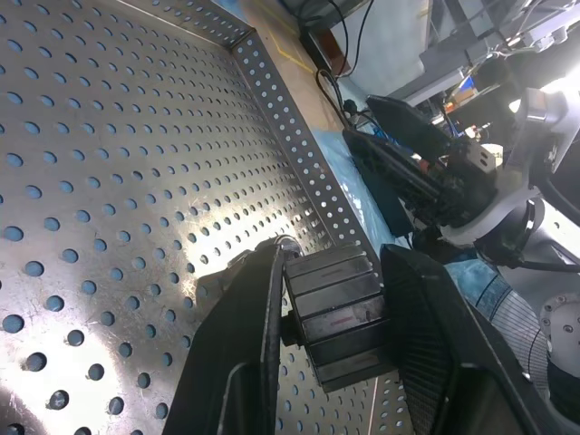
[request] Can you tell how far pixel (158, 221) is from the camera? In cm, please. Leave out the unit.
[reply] 19.1
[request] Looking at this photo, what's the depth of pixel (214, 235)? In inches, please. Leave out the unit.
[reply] 9.0
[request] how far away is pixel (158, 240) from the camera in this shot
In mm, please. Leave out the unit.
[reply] 184
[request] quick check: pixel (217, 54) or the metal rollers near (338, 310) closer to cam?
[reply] metal rollers near (338, 310)
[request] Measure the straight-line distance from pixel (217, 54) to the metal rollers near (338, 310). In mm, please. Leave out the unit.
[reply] 351
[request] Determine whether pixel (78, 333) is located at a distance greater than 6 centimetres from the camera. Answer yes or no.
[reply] Yes
